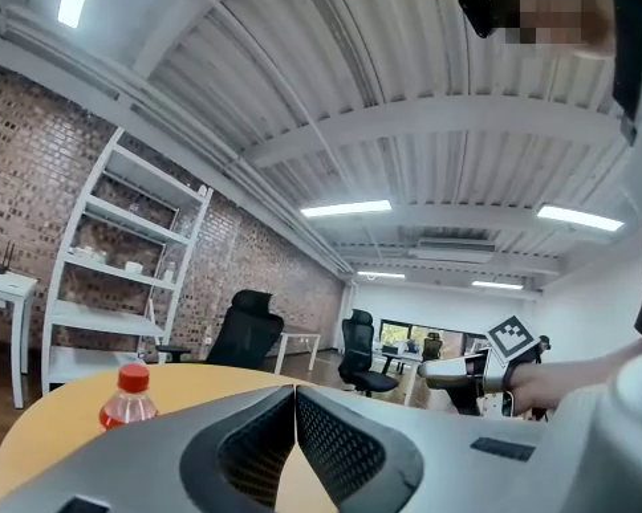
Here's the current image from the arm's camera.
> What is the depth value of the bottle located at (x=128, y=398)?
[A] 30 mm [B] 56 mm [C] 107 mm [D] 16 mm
[C] 107 mm
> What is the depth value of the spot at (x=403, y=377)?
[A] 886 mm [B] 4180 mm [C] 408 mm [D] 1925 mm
[B] 4180 mm
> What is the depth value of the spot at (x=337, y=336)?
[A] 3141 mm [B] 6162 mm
[B] 6162 mm
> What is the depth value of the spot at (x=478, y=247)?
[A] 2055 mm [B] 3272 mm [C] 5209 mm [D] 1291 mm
[B] 3272 mm
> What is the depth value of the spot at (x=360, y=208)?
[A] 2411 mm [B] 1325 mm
[A] 2411 mm
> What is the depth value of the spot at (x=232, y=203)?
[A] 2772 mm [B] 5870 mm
[A] 2772 mm
